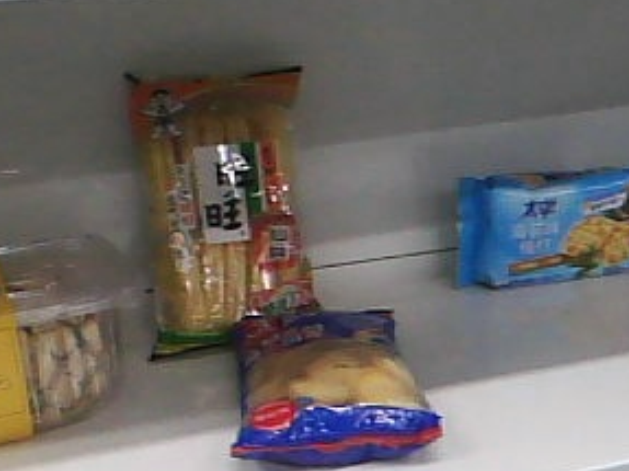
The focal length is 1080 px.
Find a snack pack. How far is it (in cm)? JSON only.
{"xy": [329, 395], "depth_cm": 61.6}
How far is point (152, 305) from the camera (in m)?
0.843
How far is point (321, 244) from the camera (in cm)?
89.7
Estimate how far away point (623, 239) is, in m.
0.856
